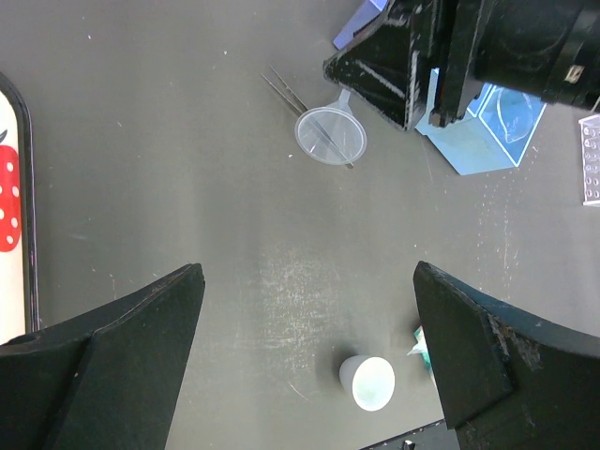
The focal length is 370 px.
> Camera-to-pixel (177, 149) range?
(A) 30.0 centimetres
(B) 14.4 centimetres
A
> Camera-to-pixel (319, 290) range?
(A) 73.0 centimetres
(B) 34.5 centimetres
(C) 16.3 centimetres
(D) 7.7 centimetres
B
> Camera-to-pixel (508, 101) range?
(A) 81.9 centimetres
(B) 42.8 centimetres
B
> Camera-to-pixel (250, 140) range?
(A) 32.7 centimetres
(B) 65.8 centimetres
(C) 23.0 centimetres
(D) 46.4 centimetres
A
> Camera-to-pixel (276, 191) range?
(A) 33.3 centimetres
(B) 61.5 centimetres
A
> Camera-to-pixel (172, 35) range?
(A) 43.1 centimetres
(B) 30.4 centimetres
B
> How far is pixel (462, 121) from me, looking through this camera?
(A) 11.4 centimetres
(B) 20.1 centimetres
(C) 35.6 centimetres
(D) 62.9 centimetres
C
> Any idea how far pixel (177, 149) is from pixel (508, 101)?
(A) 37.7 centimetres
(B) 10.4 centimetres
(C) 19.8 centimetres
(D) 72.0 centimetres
A
